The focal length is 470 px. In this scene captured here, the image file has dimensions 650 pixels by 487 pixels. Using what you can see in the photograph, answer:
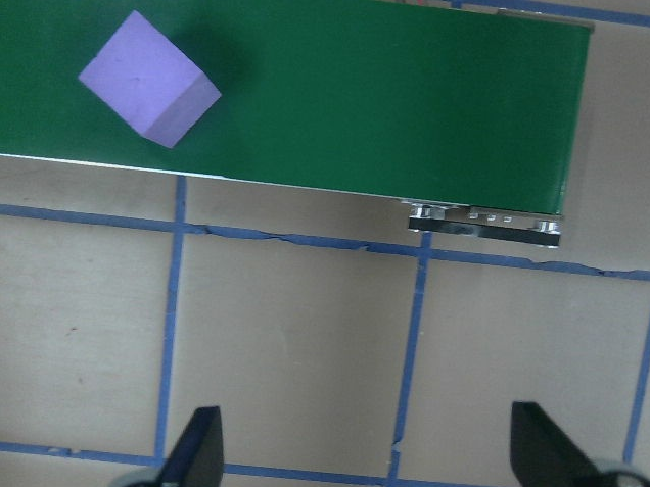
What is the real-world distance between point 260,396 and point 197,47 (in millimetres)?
326

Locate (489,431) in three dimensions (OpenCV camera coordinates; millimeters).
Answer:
(167, 192, 480)

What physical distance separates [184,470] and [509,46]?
379mm

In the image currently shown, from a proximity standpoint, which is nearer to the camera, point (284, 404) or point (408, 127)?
point (408, 127)

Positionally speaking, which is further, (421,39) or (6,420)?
(6,420)

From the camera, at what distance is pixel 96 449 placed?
0.479 meters

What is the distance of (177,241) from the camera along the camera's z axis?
0.458m

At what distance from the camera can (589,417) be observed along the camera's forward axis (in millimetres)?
480

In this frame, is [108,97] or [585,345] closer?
[108,97]

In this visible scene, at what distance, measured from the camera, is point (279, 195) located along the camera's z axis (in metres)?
0.454

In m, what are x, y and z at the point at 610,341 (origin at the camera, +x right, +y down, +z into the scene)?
(0.288, 0.099, 0.472)

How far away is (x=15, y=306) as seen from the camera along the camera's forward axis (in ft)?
1.520

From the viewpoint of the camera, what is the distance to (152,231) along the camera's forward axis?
17.97 inches

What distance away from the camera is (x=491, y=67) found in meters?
0.374

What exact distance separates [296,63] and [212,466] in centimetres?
31.4

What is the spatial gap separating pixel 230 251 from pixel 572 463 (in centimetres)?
38.2

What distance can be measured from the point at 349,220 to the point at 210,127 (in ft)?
0.513

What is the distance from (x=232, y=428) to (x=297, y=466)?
0.254 feet

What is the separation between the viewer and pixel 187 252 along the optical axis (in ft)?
1.505

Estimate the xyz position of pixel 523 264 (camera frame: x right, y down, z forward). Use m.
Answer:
(0.196, 0.021, 0.463)

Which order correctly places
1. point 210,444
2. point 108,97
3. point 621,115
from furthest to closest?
point 621,115 > point 108,97 > point 210,444

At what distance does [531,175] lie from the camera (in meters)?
0.384

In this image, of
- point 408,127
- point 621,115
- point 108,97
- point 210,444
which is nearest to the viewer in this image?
point 210,444
